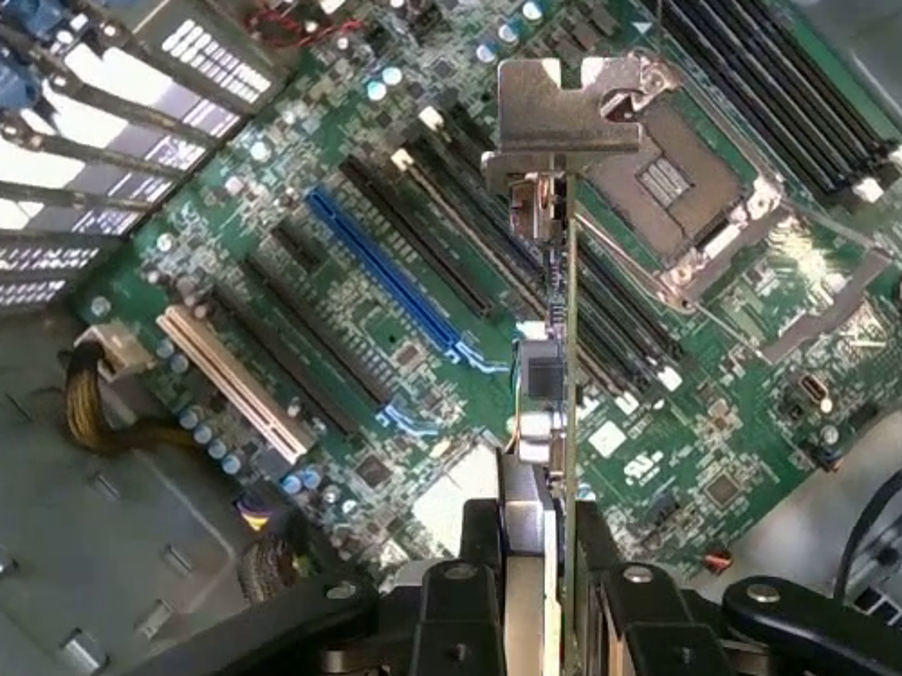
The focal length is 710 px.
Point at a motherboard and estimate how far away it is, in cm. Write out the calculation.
Position in the image: (329, 300)
Endpoints: (314, 43), (773, 507)
Size in pixels = sqrt((773 - 314)**2 + (507 - 43)**2) = 653 px
Actual size ~ 28.9 cm
Distance = focal length * actual size / size in pixels = 710 * 28.9 / 653 = 31.4 cm
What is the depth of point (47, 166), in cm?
22.5
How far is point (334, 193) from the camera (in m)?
0.311
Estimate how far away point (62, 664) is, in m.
0.195
